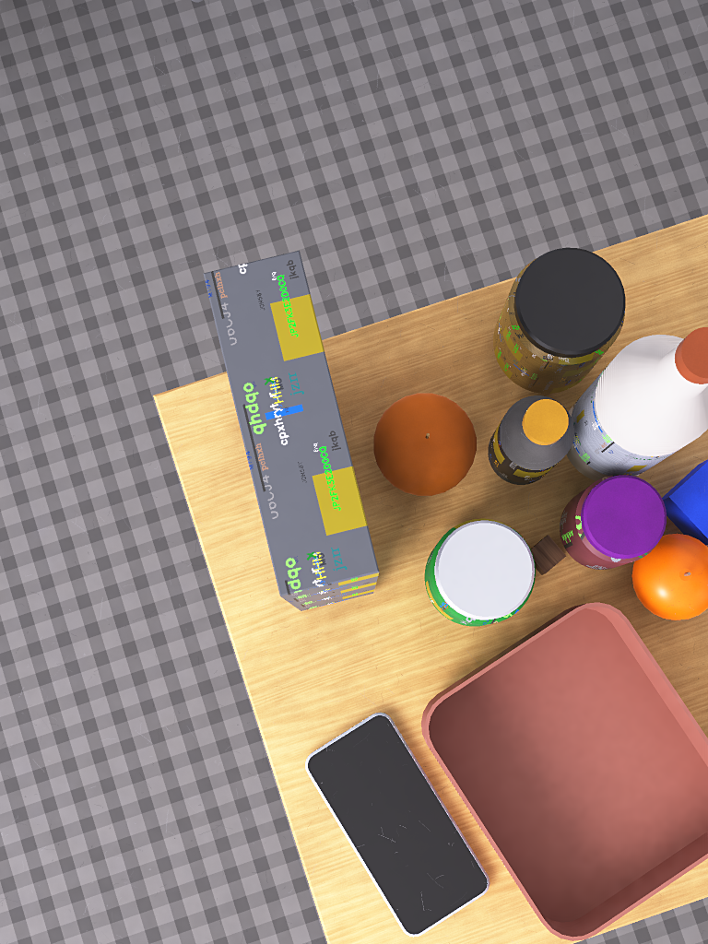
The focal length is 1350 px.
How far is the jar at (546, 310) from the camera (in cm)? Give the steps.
True span ~ 8.1 cm
Edges: (513, 283), (601, 356)
Span in the image = sqrt((601 - 513)**2 + (356 - 283)**2) = 114 px
Distance = focal length * true span / span in the image = 1350 * 8.1 / 114 = 95.9 cm
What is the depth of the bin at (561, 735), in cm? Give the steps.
True span ~ 20.4 cm
Edges: (505, 649), (662, 888)
Span in the image = sqrt((662 - 505)**2 + (888 - 649)**2) = 286 px
Distance = focal length * true span / span in the image = 1350 * 20.4 / 286 = 96.3 cm
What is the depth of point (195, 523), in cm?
106.2
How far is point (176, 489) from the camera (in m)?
1.970
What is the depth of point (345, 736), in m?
1.031
